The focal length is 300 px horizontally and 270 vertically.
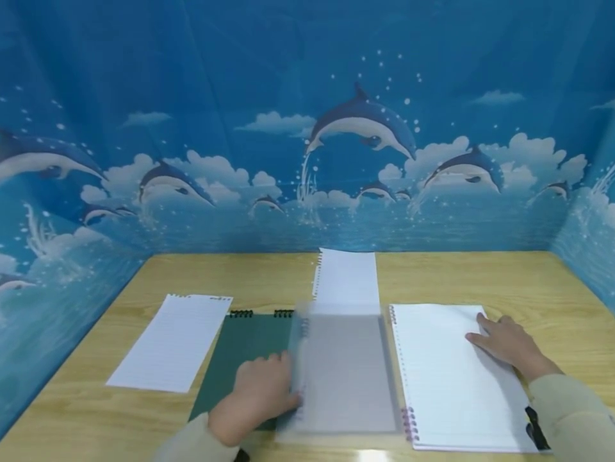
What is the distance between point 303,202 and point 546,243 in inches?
23.08

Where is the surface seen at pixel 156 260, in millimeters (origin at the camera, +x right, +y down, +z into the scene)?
(-371, 80, 778)

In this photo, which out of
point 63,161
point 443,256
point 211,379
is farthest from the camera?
point 443,256

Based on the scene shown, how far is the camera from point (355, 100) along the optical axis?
0.483m

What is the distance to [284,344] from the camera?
21.21 inches

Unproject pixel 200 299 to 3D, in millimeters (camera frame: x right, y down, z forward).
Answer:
(-222, 158, 648)

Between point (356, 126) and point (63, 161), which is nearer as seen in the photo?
point (356, 126)

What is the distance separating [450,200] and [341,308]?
0.334 meters

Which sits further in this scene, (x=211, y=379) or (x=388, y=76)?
(x=211, y=379)

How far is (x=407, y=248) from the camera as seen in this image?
72.8cm

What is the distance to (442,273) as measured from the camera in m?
0.663

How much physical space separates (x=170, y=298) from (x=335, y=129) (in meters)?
0.502

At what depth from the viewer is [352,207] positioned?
2.108ft

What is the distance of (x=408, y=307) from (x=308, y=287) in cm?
21.2

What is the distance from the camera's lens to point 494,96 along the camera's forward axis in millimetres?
467

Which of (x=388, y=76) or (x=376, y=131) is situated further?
(x=376, y=131)

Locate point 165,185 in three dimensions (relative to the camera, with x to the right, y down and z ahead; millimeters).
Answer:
(-293, -105, 655)

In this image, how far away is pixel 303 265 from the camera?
0.727 m

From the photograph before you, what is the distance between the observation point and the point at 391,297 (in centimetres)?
61.9

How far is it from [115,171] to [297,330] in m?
0.470

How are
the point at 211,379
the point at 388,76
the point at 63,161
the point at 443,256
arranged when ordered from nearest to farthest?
the point at 388,76 < the point at 211,379 < the point at 63,161 < the point at 443,256

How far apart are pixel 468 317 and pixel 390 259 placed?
0.726 feet

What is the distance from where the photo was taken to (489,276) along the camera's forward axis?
644 mm
